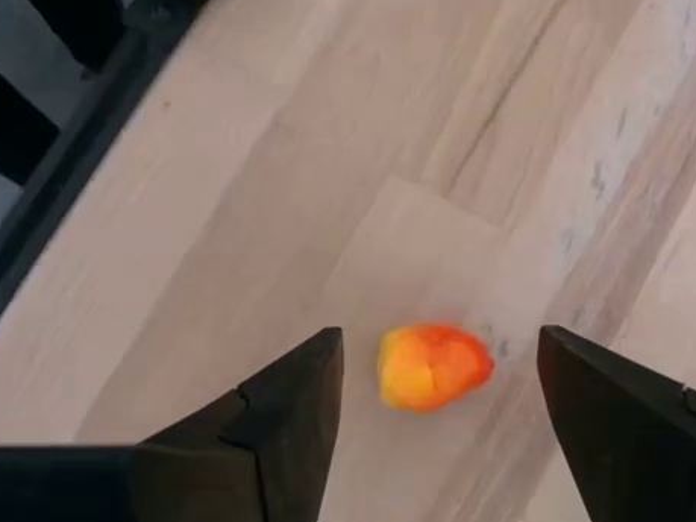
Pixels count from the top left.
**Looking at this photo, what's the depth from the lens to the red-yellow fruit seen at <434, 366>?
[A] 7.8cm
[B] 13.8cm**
[B]

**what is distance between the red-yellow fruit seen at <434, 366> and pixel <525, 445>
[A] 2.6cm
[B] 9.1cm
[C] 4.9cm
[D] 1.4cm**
[C]

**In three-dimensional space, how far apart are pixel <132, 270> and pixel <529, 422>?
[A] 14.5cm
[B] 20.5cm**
[A]

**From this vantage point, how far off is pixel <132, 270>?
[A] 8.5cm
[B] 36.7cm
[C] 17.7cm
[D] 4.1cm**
[C]

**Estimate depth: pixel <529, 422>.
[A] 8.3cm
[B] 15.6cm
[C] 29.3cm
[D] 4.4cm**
[B]

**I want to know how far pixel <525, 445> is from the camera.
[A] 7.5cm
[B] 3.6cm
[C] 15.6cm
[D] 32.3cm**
[C]

